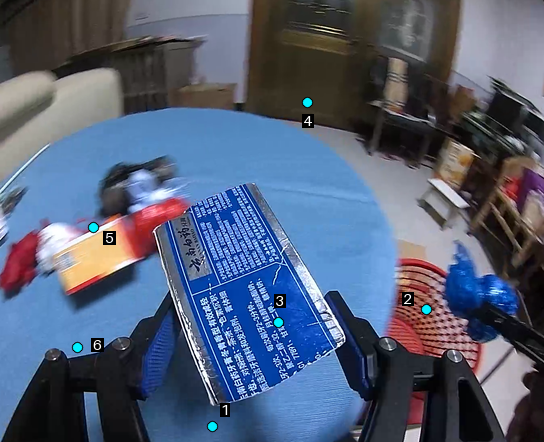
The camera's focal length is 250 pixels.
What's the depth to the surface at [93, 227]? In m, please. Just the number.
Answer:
0.276
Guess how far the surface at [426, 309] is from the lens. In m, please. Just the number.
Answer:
0.381
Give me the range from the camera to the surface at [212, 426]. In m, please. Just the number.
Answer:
0.137
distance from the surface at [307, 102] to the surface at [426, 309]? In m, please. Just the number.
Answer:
2.474
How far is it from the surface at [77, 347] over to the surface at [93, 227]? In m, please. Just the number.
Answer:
0.175
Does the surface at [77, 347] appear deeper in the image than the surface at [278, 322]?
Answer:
yes
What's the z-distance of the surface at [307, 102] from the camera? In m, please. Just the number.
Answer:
2.406
